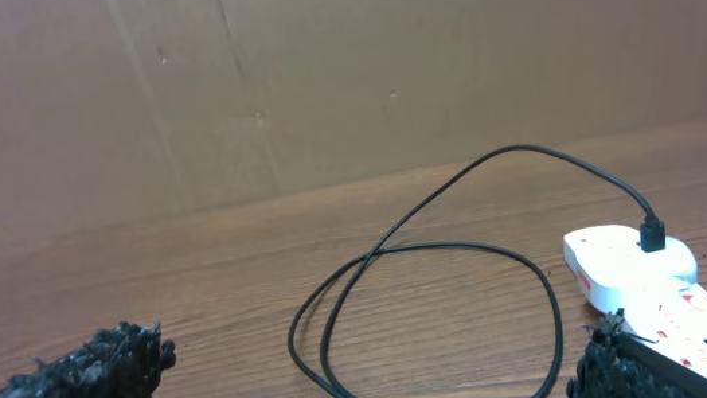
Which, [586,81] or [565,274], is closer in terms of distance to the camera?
[565,274]

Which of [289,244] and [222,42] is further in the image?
[222,42]

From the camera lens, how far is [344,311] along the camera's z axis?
15.53 inches

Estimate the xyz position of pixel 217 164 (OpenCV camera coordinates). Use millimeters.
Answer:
(-200, -51, 654)

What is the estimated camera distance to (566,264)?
1.237 ft

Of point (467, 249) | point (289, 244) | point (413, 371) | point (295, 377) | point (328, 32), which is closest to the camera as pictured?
point (413, 371)

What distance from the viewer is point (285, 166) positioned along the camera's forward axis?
25.58 inches

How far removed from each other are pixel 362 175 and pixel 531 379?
16.08 inches

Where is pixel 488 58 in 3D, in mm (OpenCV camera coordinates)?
(181, -188, 569)

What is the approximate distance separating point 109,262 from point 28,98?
0.262 metres

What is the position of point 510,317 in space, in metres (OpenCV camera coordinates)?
(0.124, 0.094, 0.341)

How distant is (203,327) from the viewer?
424mm

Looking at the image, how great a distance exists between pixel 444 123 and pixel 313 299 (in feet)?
1.063

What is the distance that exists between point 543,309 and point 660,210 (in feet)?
0.614

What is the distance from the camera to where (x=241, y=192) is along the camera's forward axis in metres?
0.672

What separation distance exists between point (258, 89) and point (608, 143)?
18.94 inches

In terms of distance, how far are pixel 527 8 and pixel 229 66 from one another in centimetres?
39.8

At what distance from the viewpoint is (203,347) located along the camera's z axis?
1.305 ft

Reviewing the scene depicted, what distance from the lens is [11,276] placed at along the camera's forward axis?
0.626 metres

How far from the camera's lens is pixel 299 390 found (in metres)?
0.328

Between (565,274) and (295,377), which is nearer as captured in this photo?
(295,377)

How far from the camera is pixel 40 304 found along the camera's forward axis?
53.6 centimetres

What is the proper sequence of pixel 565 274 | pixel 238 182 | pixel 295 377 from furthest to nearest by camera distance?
pixel 238 182, pixel 565 274, pixel 295 377
